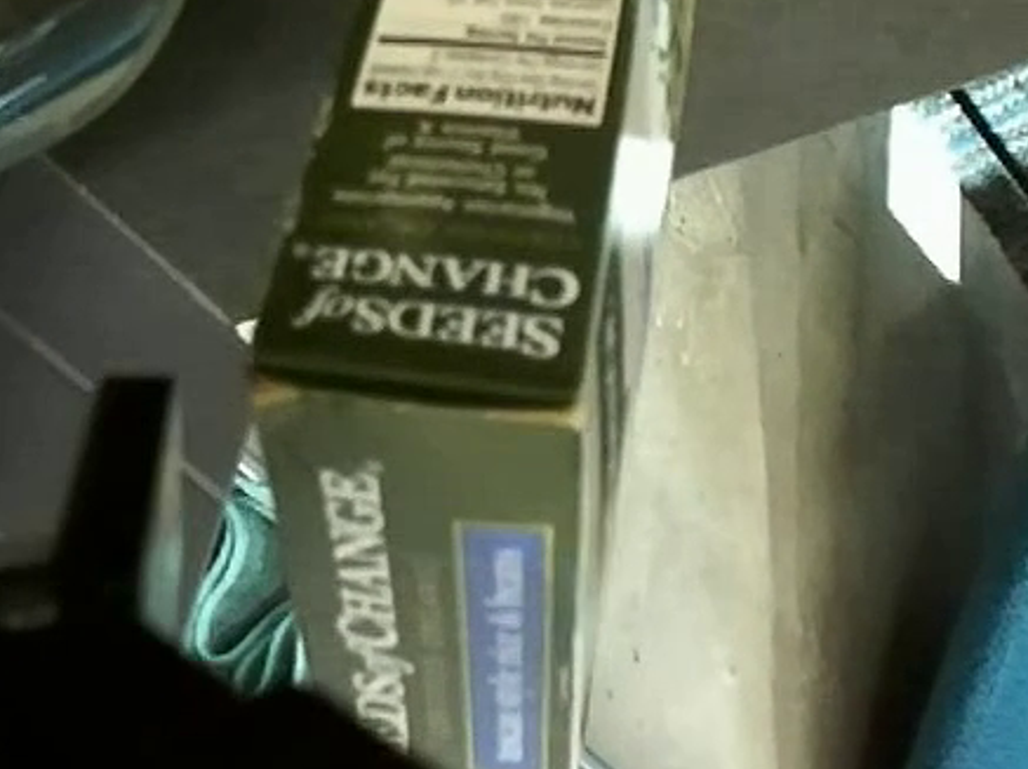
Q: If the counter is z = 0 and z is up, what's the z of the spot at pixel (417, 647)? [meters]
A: 0.181 m
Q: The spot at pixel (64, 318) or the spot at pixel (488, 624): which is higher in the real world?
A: the spot at pixel (488, 624)
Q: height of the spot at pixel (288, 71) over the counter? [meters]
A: 0.000 m
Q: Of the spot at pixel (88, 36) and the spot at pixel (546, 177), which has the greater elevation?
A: the spot at pixel (546, 177)
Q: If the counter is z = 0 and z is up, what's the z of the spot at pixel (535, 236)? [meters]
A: 0.159 m
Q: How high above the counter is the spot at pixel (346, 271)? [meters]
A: 0.167 m
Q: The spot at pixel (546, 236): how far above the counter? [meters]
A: 0.159 m
